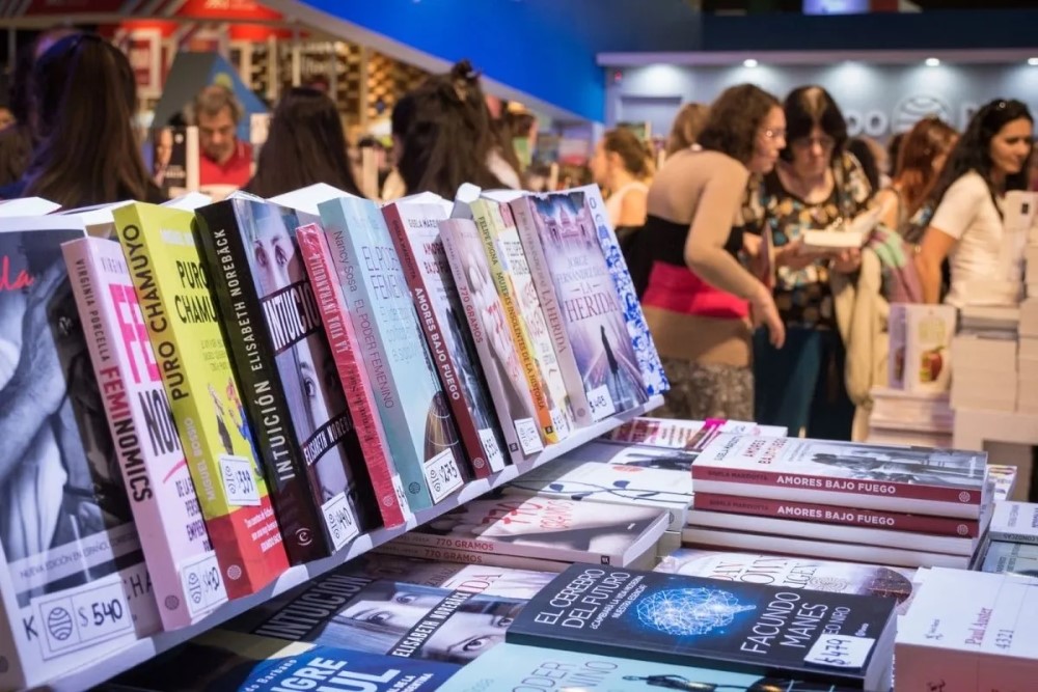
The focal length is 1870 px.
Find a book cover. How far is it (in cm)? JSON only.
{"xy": [145, 437], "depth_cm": 103.7}
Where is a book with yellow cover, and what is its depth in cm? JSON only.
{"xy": [201, 392], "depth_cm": 108.0}
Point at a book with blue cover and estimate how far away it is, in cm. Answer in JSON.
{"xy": [393, 353], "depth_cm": 125.1}
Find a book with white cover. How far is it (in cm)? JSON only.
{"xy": [846, 473], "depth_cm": 142.1}
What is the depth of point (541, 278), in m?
1.508
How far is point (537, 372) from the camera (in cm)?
144.0
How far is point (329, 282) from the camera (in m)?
1.208
